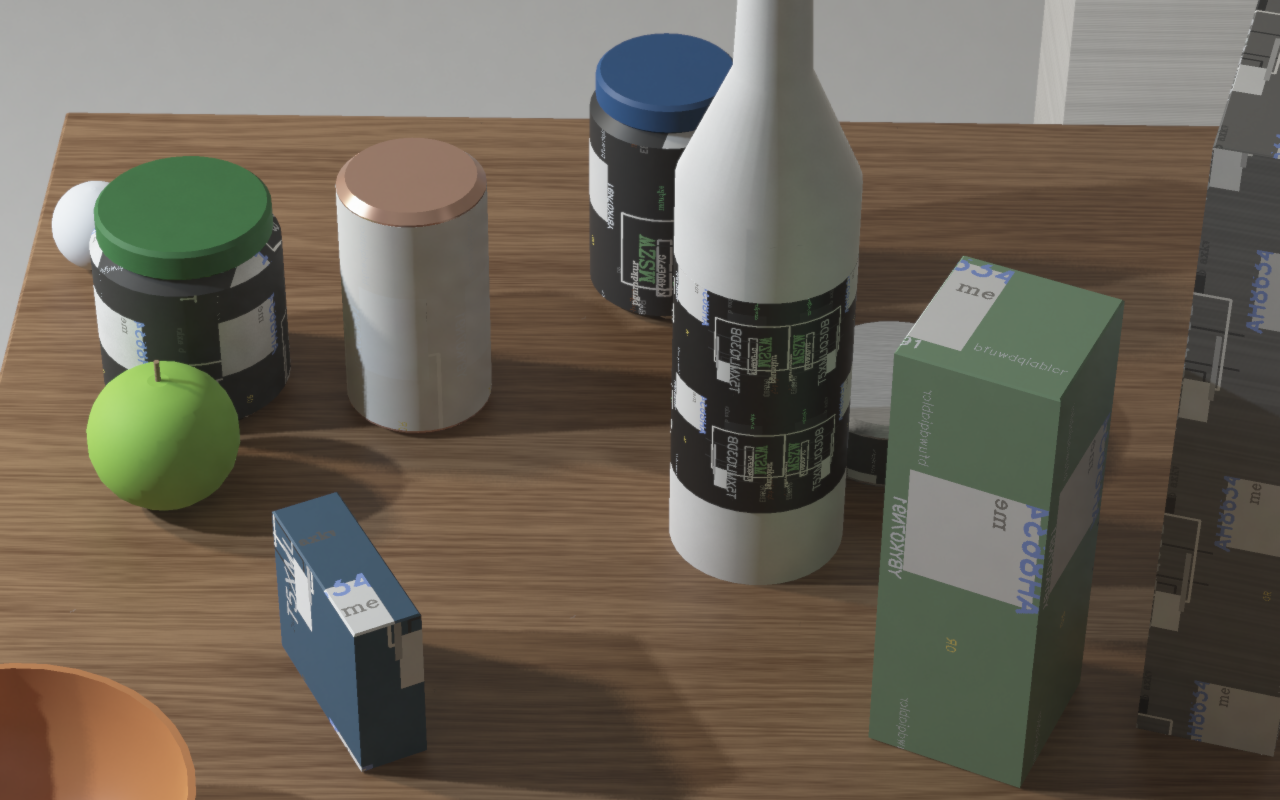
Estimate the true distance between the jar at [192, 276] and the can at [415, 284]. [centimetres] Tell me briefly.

approx 10 centimetres

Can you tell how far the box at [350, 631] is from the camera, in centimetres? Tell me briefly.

Depth: 135 centimetres.

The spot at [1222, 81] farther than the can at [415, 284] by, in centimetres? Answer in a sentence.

The spot at [1222, 81] sits 131 centimetres further back.

